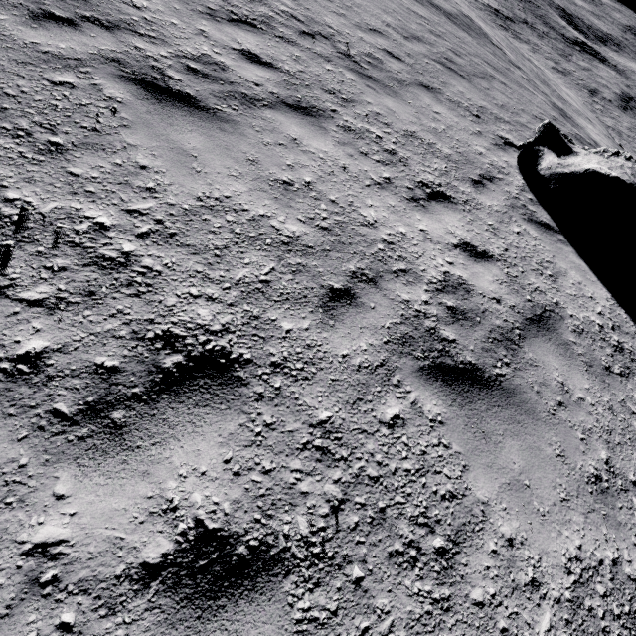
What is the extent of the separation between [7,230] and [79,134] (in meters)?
1.14

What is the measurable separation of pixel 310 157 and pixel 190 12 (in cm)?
305

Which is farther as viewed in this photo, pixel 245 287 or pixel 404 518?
pixel 245 287

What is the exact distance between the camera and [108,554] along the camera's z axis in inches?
58.3

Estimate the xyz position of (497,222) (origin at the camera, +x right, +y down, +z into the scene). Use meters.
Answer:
(2.73, -1.46, 4.84)

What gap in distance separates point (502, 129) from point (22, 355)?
9460 mm

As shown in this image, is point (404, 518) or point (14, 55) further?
point (14, 55)

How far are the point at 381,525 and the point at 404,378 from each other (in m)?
1.09

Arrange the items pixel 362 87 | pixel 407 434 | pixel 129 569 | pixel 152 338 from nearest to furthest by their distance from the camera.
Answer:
pixel 129 569 < pixel 152 338 < pixel 407 434 < pixel 362 87

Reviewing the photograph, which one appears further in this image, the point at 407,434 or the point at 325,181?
the point at 325,181

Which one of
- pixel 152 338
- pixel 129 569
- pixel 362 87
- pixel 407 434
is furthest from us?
pixel 362 87

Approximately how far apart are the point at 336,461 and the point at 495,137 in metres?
7.87

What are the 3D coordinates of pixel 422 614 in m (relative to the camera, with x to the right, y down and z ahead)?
(0.61, 1.72, 1.85)

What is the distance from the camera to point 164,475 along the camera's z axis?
171 cm

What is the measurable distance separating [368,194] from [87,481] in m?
3.72

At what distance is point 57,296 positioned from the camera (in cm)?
196

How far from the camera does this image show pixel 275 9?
229 inches

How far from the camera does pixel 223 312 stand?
7.63 ft

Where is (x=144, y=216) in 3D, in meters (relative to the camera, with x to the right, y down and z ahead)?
(-1.36, -0.80, 2.50)

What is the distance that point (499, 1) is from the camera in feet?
211

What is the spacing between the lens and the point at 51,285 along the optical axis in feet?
6.49

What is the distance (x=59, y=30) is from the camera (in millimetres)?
3217

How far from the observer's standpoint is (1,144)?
235 cm
